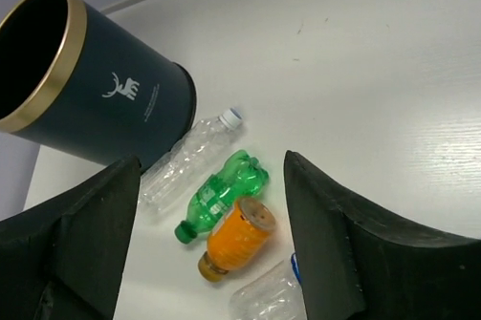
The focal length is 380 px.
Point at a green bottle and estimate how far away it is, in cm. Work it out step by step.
Position in the image: (240, 177)
Edge pixels: (179, 240), (257, 161)
Size in the image = √((257 − 179)² + (240 − 161)²) = 111 px
Physical size ≈ 16.0 cm
Depth = focal length × physical size / size in the image = 380 × 16.0 / 111 = 54.8 cm
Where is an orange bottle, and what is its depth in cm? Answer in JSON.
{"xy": [243, 231], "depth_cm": 45.7}
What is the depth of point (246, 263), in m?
0.481
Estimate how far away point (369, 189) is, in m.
0.462
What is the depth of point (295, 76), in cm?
57.7
